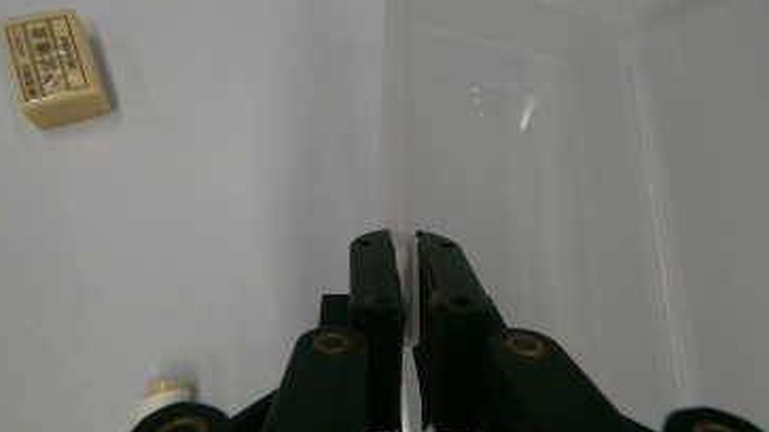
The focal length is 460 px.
Question: What's the camera's distance to the eraser at column 60, row 94? Report lengths in millimeters.
Answer: 139 millimetres

